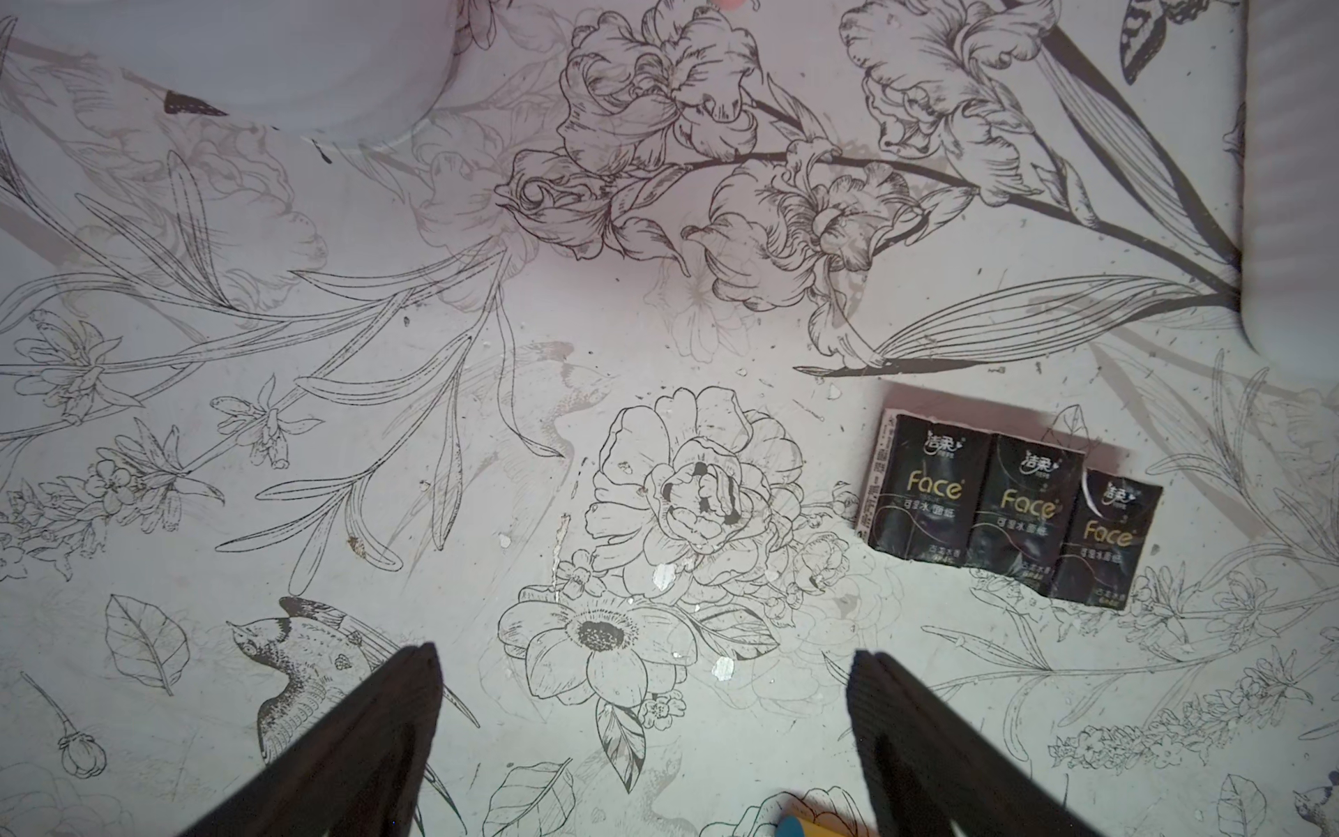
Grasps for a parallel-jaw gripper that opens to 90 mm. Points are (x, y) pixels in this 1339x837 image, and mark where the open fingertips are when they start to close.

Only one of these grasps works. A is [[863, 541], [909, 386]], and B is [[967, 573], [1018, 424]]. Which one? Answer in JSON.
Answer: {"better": "B", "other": "off_balance"}

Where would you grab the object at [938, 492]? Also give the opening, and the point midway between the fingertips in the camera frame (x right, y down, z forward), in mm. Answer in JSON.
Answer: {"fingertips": [[969, 586], [1020, 414]], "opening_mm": 85, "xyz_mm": [173, 43, 237]}

